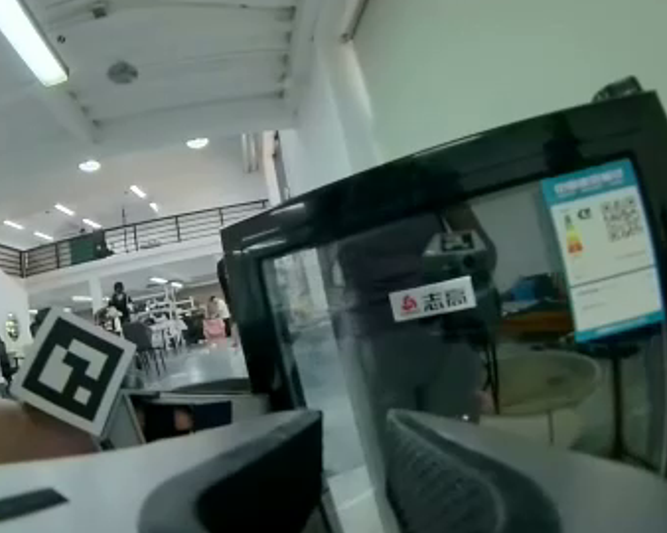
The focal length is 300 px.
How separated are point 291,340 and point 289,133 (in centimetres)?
339.0

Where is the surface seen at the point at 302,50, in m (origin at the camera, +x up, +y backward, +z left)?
(1.608, -1.925, 0.249)

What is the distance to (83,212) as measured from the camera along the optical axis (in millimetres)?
5034

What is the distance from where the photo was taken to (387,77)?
1.422 meters

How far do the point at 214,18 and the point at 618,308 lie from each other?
8.088 feet

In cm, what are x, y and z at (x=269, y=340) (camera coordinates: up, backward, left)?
(-5.6, -22.3, 4.9)

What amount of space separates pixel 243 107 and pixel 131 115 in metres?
1.061

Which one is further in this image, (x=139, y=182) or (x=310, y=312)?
(x=139, y=182)

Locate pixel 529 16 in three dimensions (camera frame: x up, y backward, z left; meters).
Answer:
(0.722, -0.594, -0.554)

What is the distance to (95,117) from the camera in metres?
2.129

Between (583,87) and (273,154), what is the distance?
615.1cm

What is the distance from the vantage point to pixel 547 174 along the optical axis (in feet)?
0.560

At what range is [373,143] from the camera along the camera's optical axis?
166.4 centimetres

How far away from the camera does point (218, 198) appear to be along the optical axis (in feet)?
20.140

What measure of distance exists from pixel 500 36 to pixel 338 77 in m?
1.182

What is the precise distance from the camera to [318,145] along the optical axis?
215.9cm

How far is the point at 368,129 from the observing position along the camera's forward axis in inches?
65.71

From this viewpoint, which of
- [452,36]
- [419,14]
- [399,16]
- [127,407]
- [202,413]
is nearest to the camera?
[127,407]

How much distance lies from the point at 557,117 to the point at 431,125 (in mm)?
1186

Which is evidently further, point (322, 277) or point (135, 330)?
point (135, 330)

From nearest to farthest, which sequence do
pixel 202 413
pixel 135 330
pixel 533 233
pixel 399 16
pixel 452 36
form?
pixel 533 233, pixel 202 413, pixel 452 36, pixel 399 16, pixel 135 330

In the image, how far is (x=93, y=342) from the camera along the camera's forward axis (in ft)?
0.527
